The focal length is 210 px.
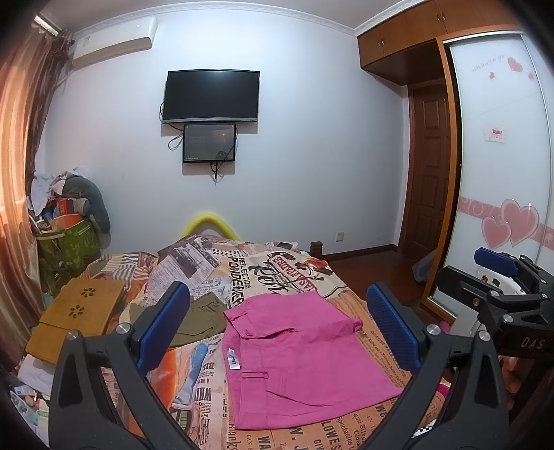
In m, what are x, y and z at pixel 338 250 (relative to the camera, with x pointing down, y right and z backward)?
(0.290, 0.632, -2.175)

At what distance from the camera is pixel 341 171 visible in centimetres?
192.8

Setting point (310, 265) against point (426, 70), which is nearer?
point (310, 265)

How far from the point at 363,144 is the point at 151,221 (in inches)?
82.04

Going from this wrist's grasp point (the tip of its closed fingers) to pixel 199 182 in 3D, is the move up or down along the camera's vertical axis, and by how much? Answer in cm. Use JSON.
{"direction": "up", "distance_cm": 35.3}

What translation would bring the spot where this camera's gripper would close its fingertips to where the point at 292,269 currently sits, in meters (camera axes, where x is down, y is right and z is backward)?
(0.146, 0.055, -0.695)

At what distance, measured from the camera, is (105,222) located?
1.315m

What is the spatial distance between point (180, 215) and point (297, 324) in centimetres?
142.7

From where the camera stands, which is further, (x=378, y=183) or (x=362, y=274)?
(x=378, y=183)

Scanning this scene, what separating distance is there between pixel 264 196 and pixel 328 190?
2.004 ft

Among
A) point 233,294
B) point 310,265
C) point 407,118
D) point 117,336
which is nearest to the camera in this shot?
point 117,336

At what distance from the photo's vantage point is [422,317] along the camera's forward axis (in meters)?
1.173

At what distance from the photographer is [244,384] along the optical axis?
0.951 feet

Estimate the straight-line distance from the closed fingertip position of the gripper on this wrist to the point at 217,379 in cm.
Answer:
33.0

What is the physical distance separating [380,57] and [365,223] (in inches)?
69.44

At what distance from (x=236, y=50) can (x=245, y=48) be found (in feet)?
0.261

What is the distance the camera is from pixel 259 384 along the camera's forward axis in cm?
29.4

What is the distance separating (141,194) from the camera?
1449mm

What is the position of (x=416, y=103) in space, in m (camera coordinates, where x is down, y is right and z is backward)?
(-1.370, 1.573, -1.762)

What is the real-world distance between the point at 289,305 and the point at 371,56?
2270mm

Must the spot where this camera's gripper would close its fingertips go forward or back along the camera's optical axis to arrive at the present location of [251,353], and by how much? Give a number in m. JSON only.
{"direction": "forward", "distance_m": 0.245}

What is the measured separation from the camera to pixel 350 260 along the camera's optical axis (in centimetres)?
218.5

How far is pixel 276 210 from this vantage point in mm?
1837

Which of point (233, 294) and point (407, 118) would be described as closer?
point (233, 294)

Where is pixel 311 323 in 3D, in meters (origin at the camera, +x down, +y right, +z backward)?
(0.257, 0.086, -0.502)

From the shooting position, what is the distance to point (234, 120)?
146.3 centimetres

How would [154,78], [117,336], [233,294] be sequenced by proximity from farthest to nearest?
[154,78] → [233,294] → [117,336]
